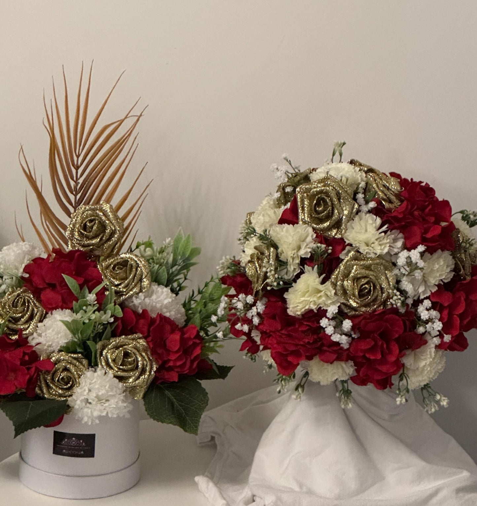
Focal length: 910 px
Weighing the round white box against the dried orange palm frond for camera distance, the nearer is the round white box.
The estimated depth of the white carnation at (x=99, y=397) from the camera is 1113 millimeters.
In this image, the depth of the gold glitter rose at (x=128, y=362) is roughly 1137 millimeters.
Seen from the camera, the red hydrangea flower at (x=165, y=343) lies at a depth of 1164 millimeters.
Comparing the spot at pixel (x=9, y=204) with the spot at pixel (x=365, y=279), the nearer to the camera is the spot at pixel (x=365, y=279).
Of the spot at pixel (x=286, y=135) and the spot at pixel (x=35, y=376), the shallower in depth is the spot at pixel (x=35, y=376).
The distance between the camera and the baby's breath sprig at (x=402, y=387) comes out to 1232 millimeters.
